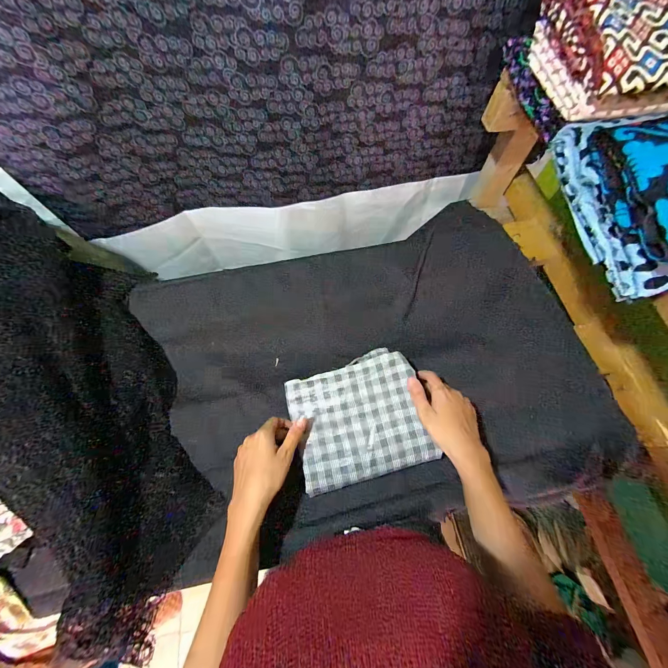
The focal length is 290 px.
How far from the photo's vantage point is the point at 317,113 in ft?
1.612

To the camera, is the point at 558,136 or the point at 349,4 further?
the point at 349,4

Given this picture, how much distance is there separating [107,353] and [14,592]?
31.3 cm

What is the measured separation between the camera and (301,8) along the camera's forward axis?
0.372 meters

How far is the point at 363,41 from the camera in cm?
41.8

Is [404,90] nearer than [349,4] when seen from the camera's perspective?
No

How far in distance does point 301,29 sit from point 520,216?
0.527 m

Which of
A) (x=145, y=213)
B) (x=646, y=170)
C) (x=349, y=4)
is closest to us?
(x=646, y=170)

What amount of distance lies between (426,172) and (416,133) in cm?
10.9

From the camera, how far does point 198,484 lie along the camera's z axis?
1.398ft

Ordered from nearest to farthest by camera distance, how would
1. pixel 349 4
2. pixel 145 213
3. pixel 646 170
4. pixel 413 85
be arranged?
pixel 646 170
pixel 349 4
pixel 413 85
pixel 145 213

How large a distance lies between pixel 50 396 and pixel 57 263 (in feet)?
0.880

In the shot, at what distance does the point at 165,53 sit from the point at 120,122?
13.9cm

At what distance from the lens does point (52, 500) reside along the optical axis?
12.72 inches

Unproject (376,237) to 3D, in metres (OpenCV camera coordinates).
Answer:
(0.117, -0.267, 0.795)

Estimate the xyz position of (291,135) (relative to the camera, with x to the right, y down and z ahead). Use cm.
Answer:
(-7.6, -35.5, 51.5)

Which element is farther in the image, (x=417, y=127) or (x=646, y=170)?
(x=417, y=127)

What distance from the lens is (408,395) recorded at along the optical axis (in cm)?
41.4

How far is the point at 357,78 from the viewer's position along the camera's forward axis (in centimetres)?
46.1

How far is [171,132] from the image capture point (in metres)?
0.496

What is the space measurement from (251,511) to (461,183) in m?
0.808

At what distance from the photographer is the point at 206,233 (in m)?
0.724

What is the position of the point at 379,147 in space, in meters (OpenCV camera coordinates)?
(0.090, -0.372, 0.572)
